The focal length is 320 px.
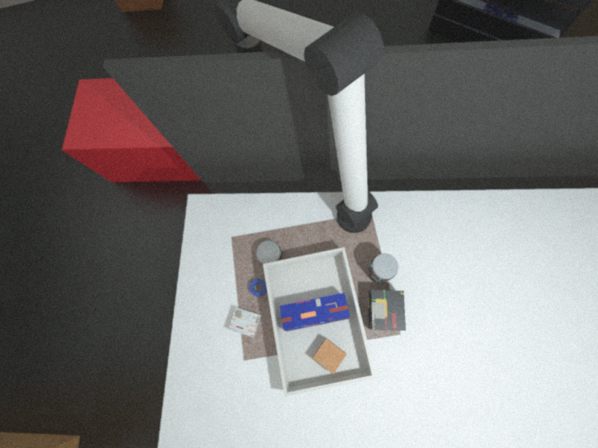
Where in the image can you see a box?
(314, 312)

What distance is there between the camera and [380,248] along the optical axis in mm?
1081

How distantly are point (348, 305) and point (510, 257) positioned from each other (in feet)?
1.774

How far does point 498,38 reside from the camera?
191.4cm

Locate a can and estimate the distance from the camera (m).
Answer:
[268, 252], 1.067 m

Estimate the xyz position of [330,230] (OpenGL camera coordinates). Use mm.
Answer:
(106, -22, -1109)

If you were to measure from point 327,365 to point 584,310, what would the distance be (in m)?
0.794

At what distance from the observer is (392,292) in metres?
0.957

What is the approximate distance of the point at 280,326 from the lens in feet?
3.371

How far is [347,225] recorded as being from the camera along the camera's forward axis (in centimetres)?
107.3

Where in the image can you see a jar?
[383,268]

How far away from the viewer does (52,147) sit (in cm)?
207.2

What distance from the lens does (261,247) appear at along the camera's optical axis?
107.3 cm

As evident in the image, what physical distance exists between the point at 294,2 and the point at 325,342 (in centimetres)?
231.3

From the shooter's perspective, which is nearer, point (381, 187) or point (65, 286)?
point (381, 187)

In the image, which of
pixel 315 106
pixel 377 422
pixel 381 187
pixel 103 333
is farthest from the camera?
pixel 103 333

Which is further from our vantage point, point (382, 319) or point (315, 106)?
point (382, 319)

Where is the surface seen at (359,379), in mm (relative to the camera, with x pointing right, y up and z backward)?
(167, -433, -902)

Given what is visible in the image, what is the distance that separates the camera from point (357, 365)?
979mm

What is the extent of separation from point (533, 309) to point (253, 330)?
86.0 centimetres
